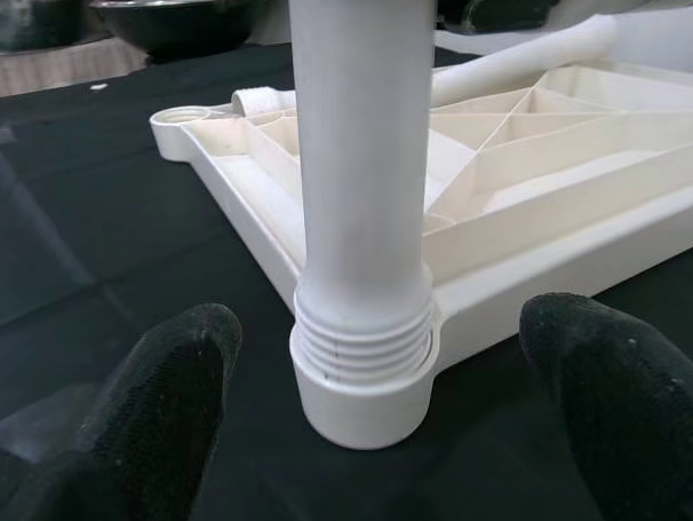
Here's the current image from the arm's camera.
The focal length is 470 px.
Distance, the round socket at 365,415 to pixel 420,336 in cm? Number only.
3.4
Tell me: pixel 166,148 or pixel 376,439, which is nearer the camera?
pixel 376,439
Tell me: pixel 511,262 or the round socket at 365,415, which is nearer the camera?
round socket at 365,415
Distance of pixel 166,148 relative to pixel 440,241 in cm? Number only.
31.2
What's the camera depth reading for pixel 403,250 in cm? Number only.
13.6
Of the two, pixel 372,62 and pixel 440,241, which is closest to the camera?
pixel 372,62
